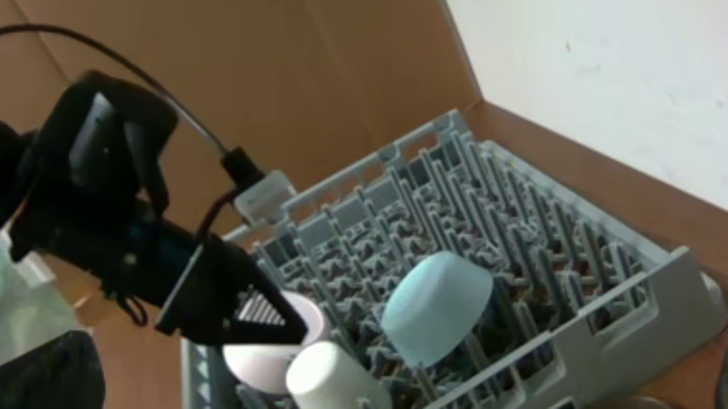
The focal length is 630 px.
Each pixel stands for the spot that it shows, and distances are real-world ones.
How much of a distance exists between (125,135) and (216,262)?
0.102 metres

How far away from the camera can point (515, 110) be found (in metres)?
1.058

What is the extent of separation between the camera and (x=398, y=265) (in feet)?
2.694

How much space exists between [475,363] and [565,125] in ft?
1.580

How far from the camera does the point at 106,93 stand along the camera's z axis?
0.394m

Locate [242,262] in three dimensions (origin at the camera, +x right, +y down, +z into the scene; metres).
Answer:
(-0.083, 0.039, 0.439)

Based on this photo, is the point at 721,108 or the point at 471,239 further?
the point at 471,239

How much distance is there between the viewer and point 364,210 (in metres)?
0.928

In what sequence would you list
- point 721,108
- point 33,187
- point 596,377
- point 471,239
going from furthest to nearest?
point 471,239 > point 721,108 > point 596,377 > point 33,187

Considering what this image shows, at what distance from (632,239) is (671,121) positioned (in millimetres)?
170

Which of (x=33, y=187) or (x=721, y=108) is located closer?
(x=33, y=187)

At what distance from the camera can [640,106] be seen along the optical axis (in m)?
0.712

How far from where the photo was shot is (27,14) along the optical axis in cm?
91.1

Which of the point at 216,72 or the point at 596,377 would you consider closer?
the point at 596,377

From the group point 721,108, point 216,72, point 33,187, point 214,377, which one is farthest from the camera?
point 216,72

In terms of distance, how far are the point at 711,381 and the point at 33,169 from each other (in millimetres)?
541

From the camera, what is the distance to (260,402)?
2.314 ft

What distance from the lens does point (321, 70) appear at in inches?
41.27

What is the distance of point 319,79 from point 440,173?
292 mm

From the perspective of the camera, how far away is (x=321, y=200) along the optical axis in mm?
941

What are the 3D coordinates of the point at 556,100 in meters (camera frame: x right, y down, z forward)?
(0.286, -0.154, 0.904)

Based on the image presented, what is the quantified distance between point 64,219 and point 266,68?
2.148 ft

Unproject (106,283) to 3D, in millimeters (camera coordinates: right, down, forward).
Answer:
(-170, 51, 428)
